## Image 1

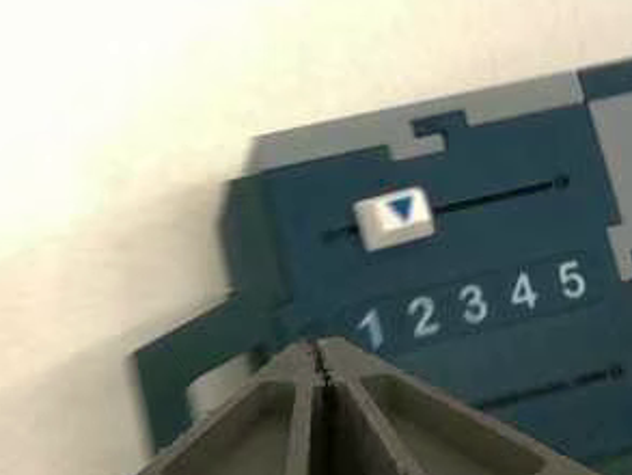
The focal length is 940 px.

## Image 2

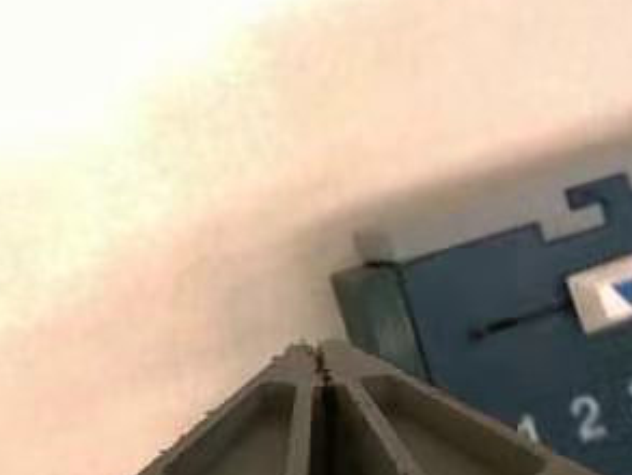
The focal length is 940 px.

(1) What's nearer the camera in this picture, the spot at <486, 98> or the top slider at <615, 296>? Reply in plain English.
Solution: Closer: the top slider at <615, 296>
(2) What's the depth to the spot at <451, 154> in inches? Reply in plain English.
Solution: Looks like 12.7 inches.
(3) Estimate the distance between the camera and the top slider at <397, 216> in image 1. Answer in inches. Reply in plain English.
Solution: Close to 10.1 inches.
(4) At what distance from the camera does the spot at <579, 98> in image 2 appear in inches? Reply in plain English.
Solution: Roughly 12.8 inches.
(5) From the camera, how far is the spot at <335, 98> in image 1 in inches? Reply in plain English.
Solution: Roughly 14.0 inches.
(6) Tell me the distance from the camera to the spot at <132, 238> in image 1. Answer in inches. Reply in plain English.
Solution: Its depth is about 13.2 inches.
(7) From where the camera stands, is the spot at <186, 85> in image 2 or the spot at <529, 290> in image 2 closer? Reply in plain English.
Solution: The spot at <529, 290> in image 2 is nearer.
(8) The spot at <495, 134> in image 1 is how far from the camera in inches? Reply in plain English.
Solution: It's roughly 10.6 inches from the lens.
